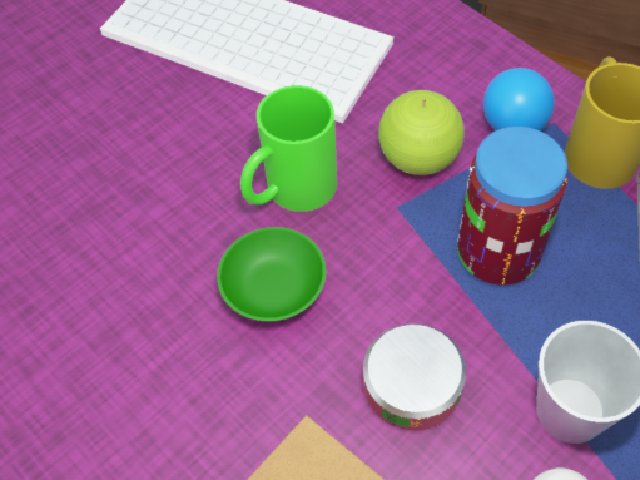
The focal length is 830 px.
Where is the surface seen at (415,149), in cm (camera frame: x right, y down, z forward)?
(9.0, -8.5, 77.4)

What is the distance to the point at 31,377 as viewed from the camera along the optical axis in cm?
73.1

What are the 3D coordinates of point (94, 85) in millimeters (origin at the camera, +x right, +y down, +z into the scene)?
(-242, -166, 911)

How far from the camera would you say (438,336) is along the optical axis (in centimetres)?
69.4

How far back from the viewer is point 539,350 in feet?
2.362

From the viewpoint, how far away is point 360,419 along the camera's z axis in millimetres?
695

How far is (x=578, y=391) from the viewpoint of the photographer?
2.275 ft

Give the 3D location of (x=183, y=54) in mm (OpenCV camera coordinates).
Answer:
(-148, -202, 913)

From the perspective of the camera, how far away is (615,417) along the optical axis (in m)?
0.597

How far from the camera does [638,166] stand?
2.621 feet

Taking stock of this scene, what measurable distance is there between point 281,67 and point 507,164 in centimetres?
33.1

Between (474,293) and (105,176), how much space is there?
38.3cm

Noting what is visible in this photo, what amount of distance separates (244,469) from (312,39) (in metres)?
0.475

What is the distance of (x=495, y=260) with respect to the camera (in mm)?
717

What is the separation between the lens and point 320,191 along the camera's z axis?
31.17 inches
